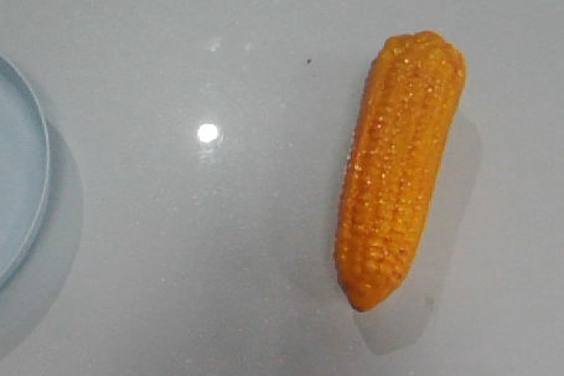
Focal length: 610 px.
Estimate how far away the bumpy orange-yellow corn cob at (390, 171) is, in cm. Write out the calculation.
Actual size ≈ 13.5 cm
Opposite edges: (353, 305), (429, 31)
Apparent size = sqrt((429 - 353)^2 + (305 - 31)^2) = 284 px
Distance = focal length * actual size / apparent size = 610 * 13.5 / 284 = 29.0 cm
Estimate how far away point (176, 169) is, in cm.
33.3
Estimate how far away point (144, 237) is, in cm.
32.3
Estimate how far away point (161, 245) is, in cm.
32.1
